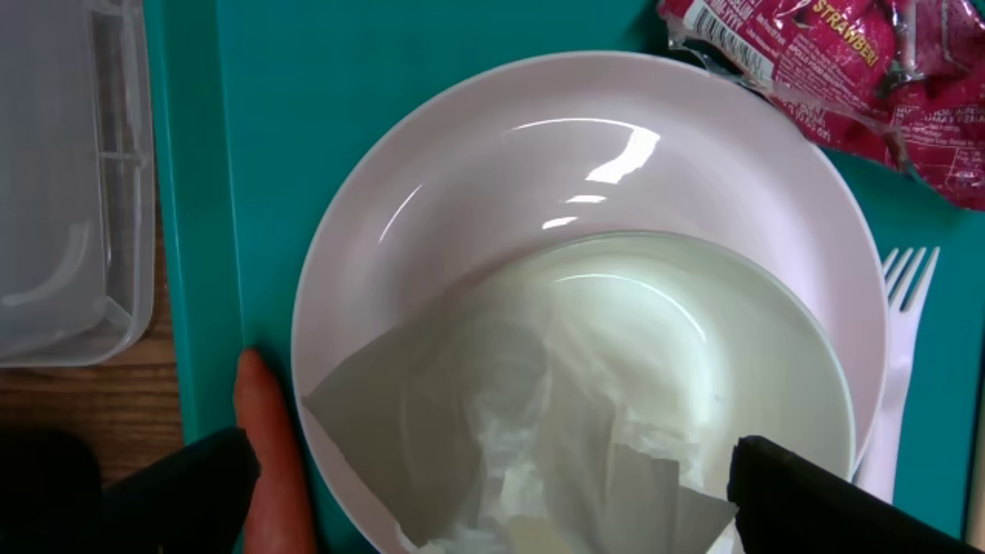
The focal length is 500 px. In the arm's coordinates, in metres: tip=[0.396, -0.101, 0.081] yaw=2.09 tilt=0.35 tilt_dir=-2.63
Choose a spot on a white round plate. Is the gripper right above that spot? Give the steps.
White round plate: pixel (582, 143)
Going straight down, the gripper lands at: (490, 355)
Error right in the picture ≈ 0.029 m
Error up in the picture ≈ 0.070 m
Picture right, in the arm's axes = (cos(yaw), sin(yaw)) = (cos(2.09), sin(2.09)) = (-0.496, 0.868)
Picture up, in the arm's axes = (-sin(yaw), cos(yaw)) = (-0.868, -0.496)
Move = error right × picture right + error up × picture up = 0.029 × (-0.496, 0.868) + 0.070 × (-0.868, -0.496) = (-0.075, -0.010) m
New position = tip + move = (0.396, -0.101) + (-0.075, -0.010) = (0.321, -0.111) m
Length of the move = √((-0.075)² + (-0.010)²) = 0.076 m
Lined up (within 0.02 m)? 0.076 ≥ 0.02, so no
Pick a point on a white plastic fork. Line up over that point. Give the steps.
White plastic fork: pixel (878, 468)
Going straight down, the gripper lands at: (490, 355)
Error right in the picture ≈ 0.135 m
Error up in the picture ≈ -0.038 m
Picture right, in the arm's axes = (cos(yaw), sin(yaw)) = (cos(2.09), sin(2.09)) = (-0.496, 0.868)
Picture up, in the arm's axes = (-sin(yaw), cos(yaw)) = (-0.868, -0.496)
Move = error right × picture right + error up × picture up = 0.135 × (-0.496, 0.868) + (-0.038) × (-0.868, -0.496) = (-0.034, 0.136) m
New position = tip + move = (0.396, -0.101) + (-0.034, 0.136) = (0.362, 0.035) m
Length of the move = √((-0.034)² + 0.136²) = 0.140 m
Lined up before the move (within 0.02 m)? 0.140 ≥ 0.02, so no
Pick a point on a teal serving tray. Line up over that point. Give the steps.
Teal serving tray: pixel (288, 77)
Going straight down, the gripper lands at: (490, 355)
Error right in the picture ≈ -0.068 m
Error up in the picture ≈ 0.092 m
Picture right, in the arm's axes = (cos(yaw), sin(yaw)) = (cos(2.09), sin(2.09)) = (-0.496, 0.868)
Picture up, in the arm's axes = (-sin(yaw), cos(yaw)) = (-0.868, -0.496)
Move = error right × picture right + error up × picture up = -0.068 × (-0.496, 0.868) + 0.092 × (-0.868, -0.496) = (-0.046, -0.105) m
New position = tip + move = (0.396, -0.101) + (-0.046, -0.105) = (0.350, -0.206) m
Length of the move = √((-0.046)² + (-0.105)²) = 0.115 m
Lined up before the move (within 0.02 m)? 0.115 ≥ 0.02, so no
